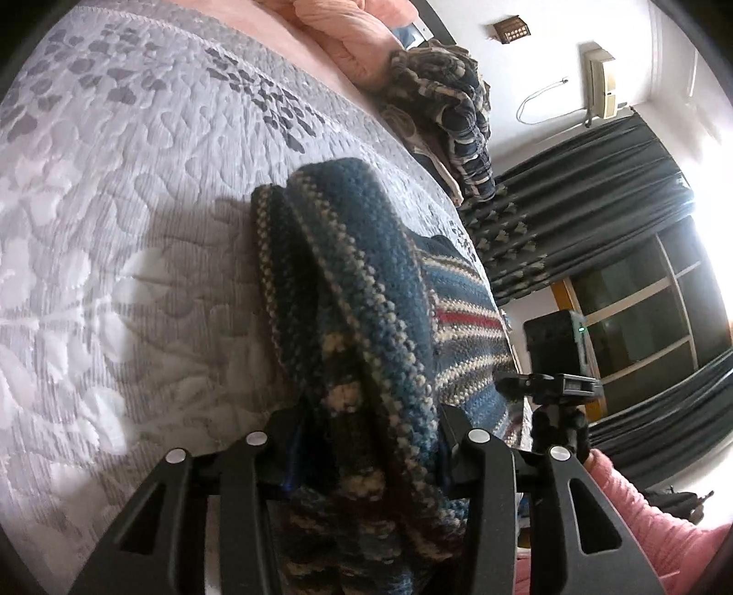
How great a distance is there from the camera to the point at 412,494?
7.1cm

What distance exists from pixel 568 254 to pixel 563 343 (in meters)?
2.28

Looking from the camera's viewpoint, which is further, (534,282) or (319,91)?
(534,282)

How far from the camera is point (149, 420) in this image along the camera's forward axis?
75 mm

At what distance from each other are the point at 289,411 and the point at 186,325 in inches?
2.29

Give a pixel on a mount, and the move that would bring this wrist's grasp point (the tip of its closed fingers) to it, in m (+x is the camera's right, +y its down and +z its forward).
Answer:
(565, 387), offset (0.182, 0.035, 0.072)

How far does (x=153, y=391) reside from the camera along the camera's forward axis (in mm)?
80

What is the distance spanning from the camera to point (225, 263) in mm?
129

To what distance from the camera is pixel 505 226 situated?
2288 mm

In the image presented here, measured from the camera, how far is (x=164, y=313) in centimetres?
9.5

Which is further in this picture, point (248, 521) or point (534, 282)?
point (534, 282)

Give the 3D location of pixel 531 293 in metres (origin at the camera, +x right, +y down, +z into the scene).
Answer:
(1.426, -0.158, 2.130)

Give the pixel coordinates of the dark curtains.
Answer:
(596,192)

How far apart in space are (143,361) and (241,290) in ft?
0.21

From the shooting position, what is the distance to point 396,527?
2.98 inches

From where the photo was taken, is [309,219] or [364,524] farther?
[309,219]

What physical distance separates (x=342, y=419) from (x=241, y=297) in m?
0.08

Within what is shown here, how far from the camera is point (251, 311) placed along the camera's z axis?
5.21 inches

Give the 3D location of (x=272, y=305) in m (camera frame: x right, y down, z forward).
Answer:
(-0.040, -0.003, 0.116)
